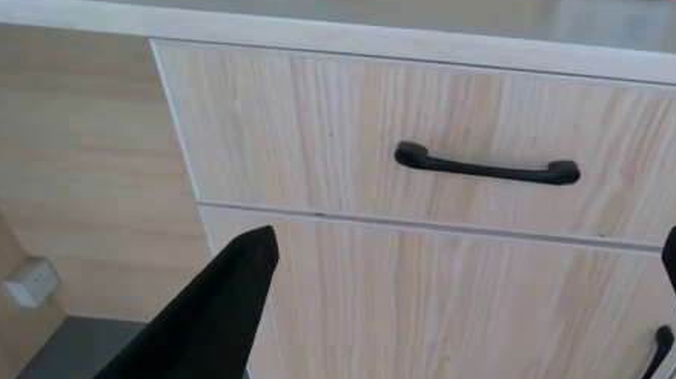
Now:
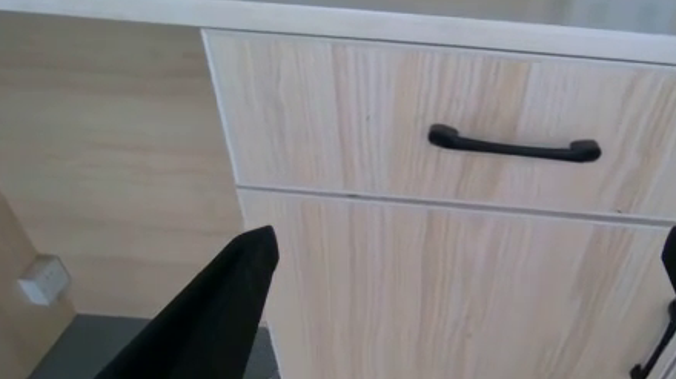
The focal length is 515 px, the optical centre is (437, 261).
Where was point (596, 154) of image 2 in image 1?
[576, 176]
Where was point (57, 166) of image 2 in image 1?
[44, 168]
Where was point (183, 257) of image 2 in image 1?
[173, 261]
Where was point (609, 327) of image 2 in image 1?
[594, 353]
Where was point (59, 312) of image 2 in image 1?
[48, 314]
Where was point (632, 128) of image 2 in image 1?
[613, 149]
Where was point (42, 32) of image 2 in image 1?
[26, 33]
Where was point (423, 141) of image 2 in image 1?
[390, 160]
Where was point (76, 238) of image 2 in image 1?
[64, 240]
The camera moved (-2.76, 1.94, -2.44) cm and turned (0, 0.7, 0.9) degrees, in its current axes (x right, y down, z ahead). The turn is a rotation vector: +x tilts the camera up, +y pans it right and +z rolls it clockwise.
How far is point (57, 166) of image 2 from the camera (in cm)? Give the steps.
Same point in image 1: (44, 168)
Lens distortion: small
With the camera's turn undone = (44, 168) rotated by (0, -0.7, -0.9) degrees = (33, 173)
Parallax in x = 33 - 57 = -24 px
Pixels from centre = 33 - 437 = -404 px
Depth = (focal length × move right - pixels from centre × move ahead) / parallax = (515 × (-2.76) - (-404) × (-2.44)) / (-24) = (-1421.4 - 985.76) / (-24) = -2407.16 / (-24) = 100.3 cm
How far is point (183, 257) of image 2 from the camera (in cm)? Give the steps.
Same point in image 1: (173, 261)
Lens distortion: small
With the camera's turn undone = (173, 261) rotated by (0, -0.7, -0.9) degrees = (165, 265)
Parallax in x = 165 - 183 = -18 px
Pixels from centre = 165 - 437 = -272 px
Depth = (focal length × move right - pixels from centre × move ahead) / parallax = (515 × (-2.76) - (-272) × (-2.44)) / (-18) = (-1421.4 - 663.68) / (-18) = -2085.08 / (-18) = 115.8 cm
